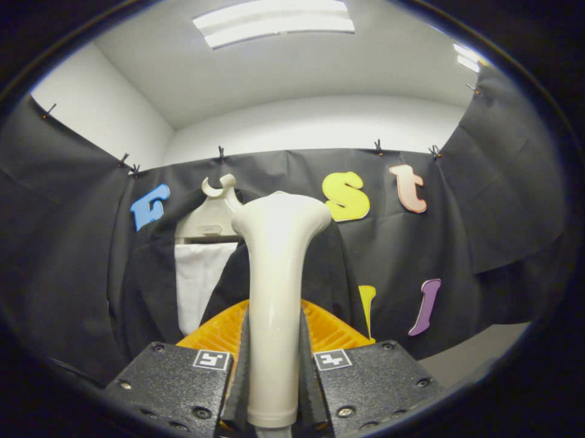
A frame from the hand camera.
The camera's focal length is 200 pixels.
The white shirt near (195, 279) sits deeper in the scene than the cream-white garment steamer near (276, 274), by 12 centimetres.
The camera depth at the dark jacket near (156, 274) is 23 centimetres.
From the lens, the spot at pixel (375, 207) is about 77 centimetres away.
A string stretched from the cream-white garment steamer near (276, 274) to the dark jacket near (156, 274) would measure 23 centimetres.
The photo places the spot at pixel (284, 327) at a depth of 10 centimetres.
